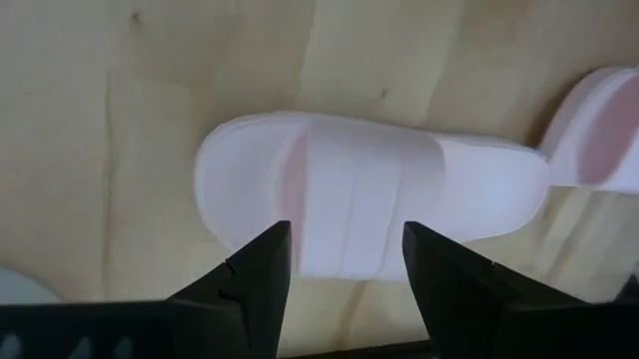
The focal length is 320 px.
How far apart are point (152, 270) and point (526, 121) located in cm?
28.4

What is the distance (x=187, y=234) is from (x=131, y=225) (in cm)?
3.0

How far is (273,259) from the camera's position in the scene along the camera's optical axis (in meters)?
0.078

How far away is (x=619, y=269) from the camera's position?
405 mm

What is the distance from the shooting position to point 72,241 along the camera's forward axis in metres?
0.172

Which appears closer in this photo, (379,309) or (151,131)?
(151,131)

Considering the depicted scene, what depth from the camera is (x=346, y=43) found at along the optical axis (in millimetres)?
176

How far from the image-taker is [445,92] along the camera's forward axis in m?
0.211

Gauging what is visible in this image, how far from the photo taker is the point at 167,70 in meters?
0.153

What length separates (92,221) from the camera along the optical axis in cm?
17.1

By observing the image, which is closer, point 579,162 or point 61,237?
point 61,237

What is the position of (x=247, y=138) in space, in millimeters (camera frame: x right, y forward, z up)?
(-37, 160, 22)

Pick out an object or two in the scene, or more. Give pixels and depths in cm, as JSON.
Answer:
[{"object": "strap", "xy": [353, 215], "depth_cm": 16.3}]

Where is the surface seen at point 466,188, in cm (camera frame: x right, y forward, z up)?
(9.6, 21.4, -0.4)

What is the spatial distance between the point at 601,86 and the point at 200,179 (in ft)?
0.910

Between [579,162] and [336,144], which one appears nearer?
[336,144]

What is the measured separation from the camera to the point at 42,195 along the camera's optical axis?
0.158 metres

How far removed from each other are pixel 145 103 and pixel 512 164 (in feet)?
0.735
